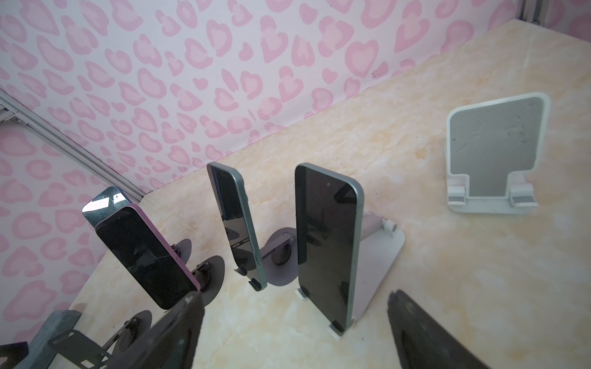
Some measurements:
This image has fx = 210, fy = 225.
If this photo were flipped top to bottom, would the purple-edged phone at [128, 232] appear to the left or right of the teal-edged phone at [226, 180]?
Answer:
left
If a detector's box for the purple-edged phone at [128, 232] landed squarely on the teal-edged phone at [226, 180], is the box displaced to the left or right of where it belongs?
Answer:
right
